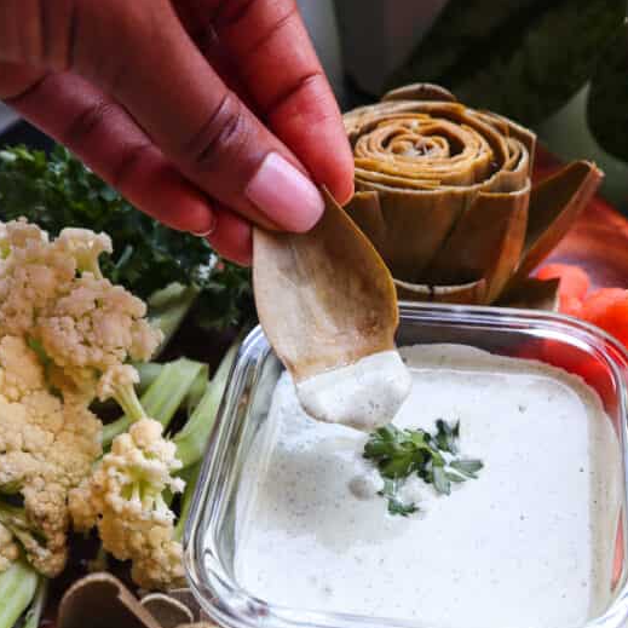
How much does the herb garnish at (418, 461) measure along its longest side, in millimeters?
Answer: The estimated length of the herb garnish at (418, 461) is 30 millimeters.
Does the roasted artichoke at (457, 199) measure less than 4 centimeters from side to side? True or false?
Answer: false
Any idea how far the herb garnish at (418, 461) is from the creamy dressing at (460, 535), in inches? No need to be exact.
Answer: The herb garnish at (418, 461) and the creamy dressing at (460, 535) sit about 1 inch from each other.
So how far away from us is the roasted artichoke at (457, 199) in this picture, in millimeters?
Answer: The distance from the camera to the roasted artichoke at (457, 199) is 470 millimeters.
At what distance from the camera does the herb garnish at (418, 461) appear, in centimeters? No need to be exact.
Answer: Relative to the camera, the herb garnish at (418, 461) sits at a depth of 46 centimeters.
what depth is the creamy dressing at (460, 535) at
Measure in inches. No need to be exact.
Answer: Along the camera's viewing axis, the creamy dressing at (460, 535) is 18 inches out.
